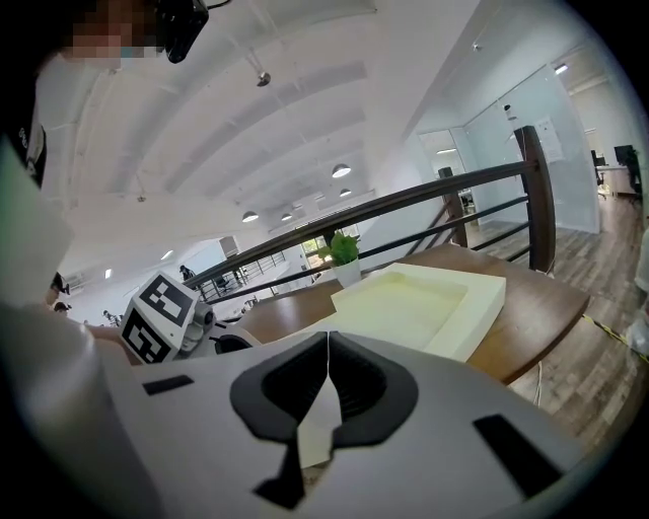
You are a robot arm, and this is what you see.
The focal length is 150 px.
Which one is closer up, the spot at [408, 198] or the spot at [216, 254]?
spot at [408, 198]
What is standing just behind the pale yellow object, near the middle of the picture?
A small green plant in a white pot
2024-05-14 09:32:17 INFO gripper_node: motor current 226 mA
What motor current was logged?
226 mA
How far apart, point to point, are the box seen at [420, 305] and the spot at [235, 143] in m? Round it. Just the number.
4.1
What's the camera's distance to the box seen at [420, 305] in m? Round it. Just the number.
0.3
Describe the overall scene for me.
This is a fisheye view of a bright indoor space with a white ceiling, hanging lamps and a wood-look floor. A gripper with black fingers is in the foreground, facing a brown wooden surface with a pale yellow tray-like object and a small potted plant on it. Behind that are dark railings, with a pale glass wall and an office area on the right.
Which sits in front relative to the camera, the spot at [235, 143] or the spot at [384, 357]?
spot at [384, 357]
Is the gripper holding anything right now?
No, it doesn't appear to be holding anything.
